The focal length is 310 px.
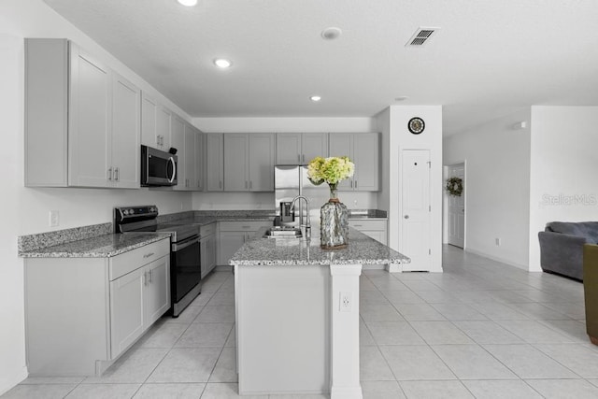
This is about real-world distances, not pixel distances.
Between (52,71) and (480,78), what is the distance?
424cm

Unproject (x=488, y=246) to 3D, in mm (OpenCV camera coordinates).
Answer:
(3688, 911, 5949)

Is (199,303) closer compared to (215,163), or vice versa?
(199,303)

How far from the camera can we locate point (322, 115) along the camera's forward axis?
5.36m

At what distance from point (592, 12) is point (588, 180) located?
12.3ft

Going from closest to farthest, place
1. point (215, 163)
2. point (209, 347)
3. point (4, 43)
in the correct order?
point (4, 43) < point (209, 347) < point (215, 163)

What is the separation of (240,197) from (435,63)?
3.70 m

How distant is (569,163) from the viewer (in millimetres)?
4906

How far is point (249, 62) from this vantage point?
126 inches

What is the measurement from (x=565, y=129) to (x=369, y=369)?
522cm

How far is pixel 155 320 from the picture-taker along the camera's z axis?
2820mm

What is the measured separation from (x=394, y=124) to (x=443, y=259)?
2867mm

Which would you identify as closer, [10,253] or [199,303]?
[10,253]

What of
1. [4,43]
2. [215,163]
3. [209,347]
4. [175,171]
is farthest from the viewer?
[215,163]

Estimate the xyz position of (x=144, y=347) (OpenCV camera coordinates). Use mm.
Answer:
(-1302, 1243, 2570)

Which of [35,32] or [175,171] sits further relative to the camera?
[175,171]

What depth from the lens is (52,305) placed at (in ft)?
6.82

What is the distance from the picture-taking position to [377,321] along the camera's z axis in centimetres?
304

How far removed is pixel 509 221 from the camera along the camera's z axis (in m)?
5.34

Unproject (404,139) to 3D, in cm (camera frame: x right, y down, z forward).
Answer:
(169, -96, 491)

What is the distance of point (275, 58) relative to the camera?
3.12 m

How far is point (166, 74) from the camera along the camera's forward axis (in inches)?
138

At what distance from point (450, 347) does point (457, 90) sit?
3232mm
